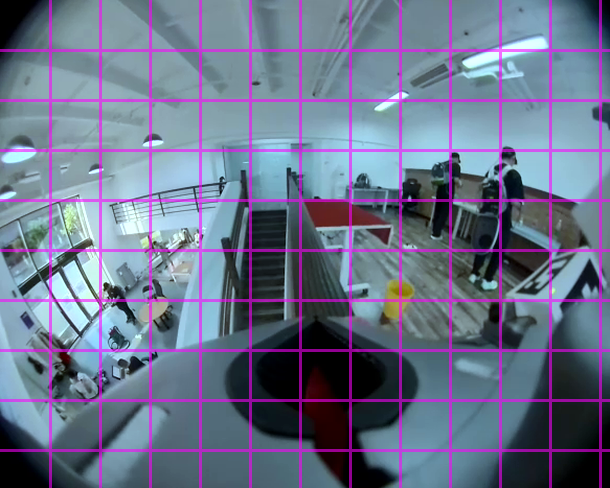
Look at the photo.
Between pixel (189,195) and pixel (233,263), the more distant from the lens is pixel (189,195).
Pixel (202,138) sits 3.20m from the camera.
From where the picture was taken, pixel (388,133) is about 3.59m away.
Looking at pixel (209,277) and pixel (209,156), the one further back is pixel (209,156).
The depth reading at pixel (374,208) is 4.21m.
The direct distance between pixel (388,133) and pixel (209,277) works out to 5.47m.
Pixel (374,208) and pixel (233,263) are 3.86m apart.
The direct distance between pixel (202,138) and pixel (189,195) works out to 1.58m.
